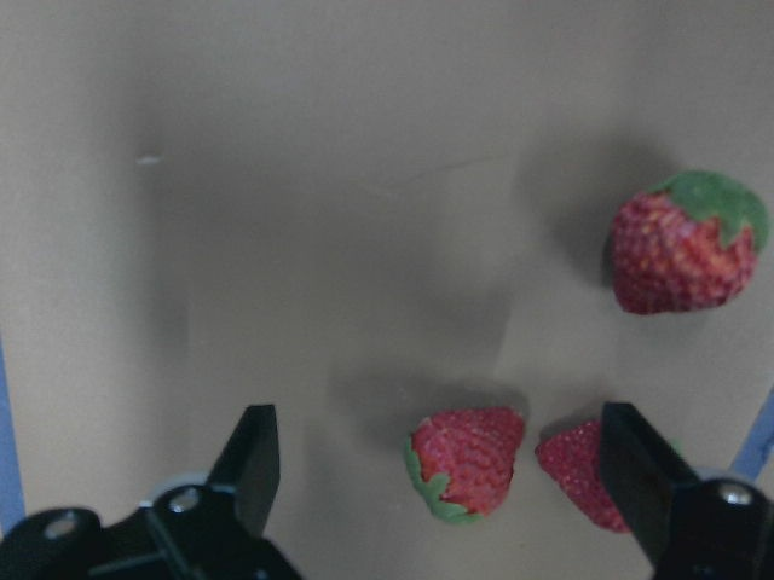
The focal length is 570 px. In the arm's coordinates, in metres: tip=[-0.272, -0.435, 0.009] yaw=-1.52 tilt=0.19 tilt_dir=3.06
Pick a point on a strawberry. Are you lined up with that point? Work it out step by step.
Strawberry: pixel (689, 236)
Where the gripper would land: (437, 424)
Gap right in the image ≈ 0.052 m
Gap up in the image ≈ 0.060 m
Image right, in the arm's axes = (cos(yaw), sin(yaw)) = (cos(-1.52), sin(-1.52)) = (0.051, -0.999)
Image up, in the arm's axes = (-sin(yaw), cos(yaw)) = (0.999, 0.051)
Move = gap right * image right + gap up * image up = 0.052 * (0.051, -0.999) + 0.060 * (0.999, 0.051) = (0.063, -0.049) m
New position = tip + move = (-0.272, -0.435) + (0.063, -0.049) = (-0.209, -0.484) m
Distance to move = sqrt(0.063^2 + (-0.049)^2) = 0.080 m
Lined up (within 0.02 m)? 0.080 >= 0.02, so no
